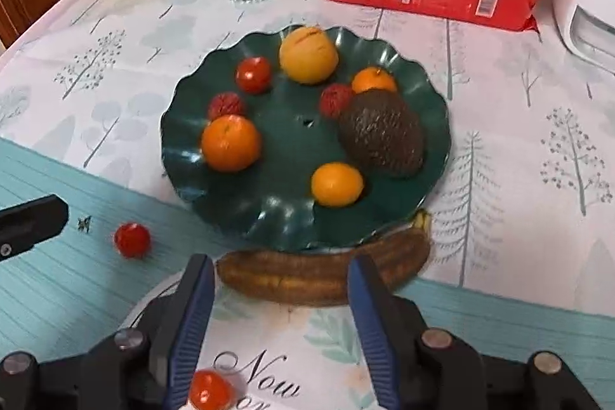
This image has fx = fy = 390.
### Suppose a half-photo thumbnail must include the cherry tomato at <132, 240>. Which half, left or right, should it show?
left

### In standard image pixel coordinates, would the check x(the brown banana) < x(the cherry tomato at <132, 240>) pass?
no

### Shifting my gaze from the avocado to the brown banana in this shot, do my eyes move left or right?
left

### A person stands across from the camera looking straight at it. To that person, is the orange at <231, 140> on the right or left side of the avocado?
right

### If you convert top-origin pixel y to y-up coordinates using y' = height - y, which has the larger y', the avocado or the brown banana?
the avocado

